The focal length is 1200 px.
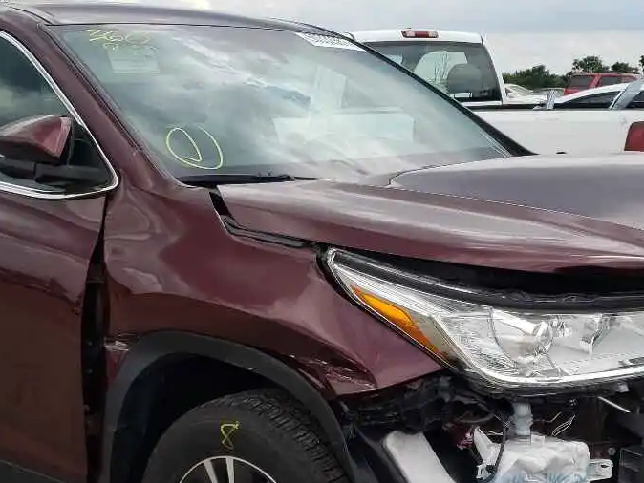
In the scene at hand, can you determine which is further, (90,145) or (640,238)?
(90,145)

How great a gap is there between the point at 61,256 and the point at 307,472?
1056 mm

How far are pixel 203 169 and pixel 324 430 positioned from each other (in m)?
0.91

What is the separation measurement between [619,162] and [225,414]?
137 cm

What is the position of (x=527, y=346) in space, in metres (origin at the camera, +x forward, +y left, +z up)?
(2.64, -0.45, -0.23)

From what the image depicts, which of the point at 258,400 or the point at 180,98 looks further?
the point at 180,98

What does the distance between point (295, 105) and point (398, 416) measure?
1499 mm

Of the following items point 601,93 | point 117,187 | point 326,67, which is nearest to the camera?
point 117,187

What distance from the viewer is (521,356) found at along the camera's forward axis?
263 centimetres

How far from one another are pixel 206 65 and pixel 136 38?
9.5 inches

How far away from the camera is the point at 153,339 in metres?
3.14

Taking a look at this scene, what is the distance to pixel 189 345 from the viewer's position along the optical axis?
3.06 m

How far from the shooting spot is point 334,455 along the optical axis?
2808mm

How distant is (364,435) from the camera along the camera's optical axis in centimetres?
269

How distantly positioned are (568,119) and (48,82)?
4835mm

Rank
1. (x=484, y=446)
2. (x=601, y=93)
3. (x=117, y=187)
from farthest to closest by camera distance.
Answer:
(x=601, y=93), (x=117, y=187), (x=484, y=446)

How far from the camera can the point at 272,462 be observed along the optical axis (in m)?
2.87

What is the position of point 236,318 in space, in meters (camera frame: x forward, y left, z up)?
(2.93, 0.21, -0.19)

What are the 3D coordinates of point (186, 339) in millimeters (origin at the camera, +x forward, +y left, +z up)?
(3061, 349, -253)

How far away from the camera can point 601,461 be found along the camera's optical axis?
269cm

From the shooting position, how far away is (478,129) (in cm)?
447

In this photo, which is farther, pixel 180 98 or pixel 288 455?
pixel 180 98

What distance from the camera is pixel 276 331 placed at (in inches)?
112
